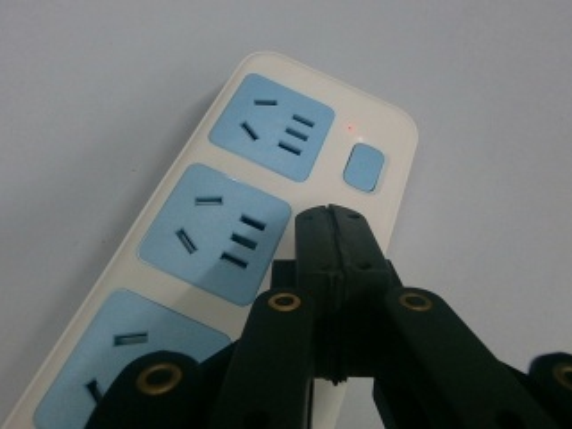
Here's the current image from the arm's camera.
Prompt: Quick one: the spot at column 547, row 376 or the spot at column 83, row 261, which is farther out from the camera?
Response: the spot at column 83, row 261

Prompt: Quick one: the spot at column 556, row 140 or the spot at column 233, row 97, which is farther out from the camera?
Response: the spot at column 556, row 140

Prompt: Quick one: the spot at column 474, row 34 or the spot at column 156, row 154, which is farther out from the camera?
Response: the spot at column 474, row 34

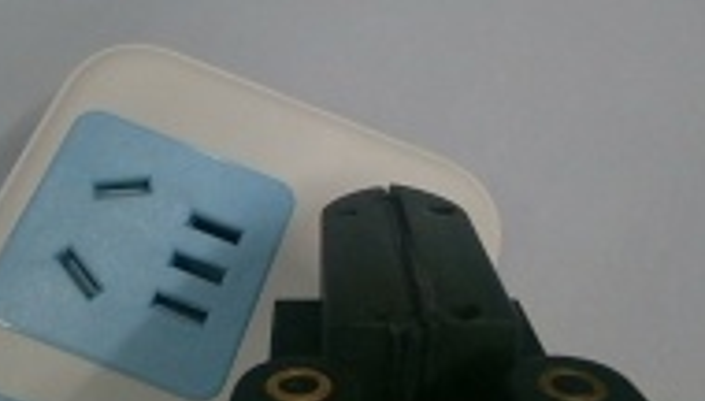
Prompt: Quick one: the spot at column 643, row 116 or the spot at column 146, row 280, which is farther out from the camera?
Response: the spot at column 643, row 116

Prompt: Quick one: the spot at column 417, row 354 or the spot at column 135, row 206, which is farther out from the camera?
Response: the spot at column 135, row 206

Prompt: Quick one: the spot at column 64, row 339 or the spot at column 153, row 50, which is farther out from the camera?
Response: the spot at column 153, row 50

